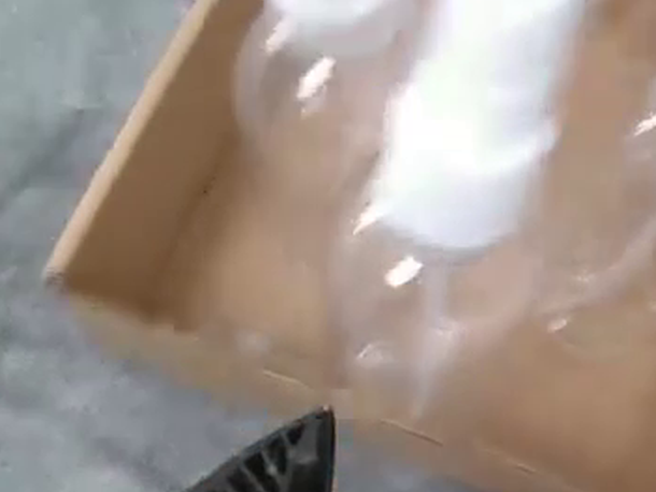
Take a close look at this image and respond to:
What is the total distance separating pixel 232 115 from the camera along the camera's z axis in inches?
10.23

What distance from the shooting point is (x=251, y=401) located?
8.89 inches

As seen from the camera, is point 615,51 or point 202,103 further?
point 615,51

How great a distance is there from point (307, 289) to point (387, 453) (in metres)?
0.056

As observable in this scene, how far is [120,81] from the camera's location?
293 millimetres

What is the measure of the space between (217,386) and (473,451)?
72 mm

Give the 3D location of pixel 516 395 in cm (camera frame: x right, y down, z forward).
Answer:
(5.4, 4.3, 23.5)

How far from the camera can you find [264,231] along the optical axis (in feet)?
0.848

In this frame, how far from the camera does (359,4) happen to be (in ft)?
0.486

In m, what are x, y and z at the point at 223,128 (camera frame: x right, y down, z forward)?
(-0.030, -0.035, 0.257)

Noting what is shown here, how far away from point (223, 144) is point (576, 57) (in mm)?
123

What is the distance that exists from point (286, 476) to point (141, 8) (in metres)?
0.232

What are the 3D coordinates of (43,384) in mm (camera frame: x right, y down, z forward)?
(-77, 38, 241)

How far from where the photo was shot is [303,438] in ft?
0.401

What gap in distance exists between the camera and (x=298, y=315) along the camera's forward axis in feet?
0.813

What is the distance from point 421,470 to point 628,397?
6.5 cm

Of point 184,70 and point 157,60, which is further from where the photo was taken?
point 157,60

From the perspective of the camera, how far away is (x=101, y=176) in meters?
0.207

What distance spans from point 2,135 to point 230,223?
0.080 meters

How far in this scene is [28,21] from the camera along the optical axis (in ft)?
1.003

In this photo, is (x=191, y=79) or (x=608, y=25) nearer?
(x=191, y=79)
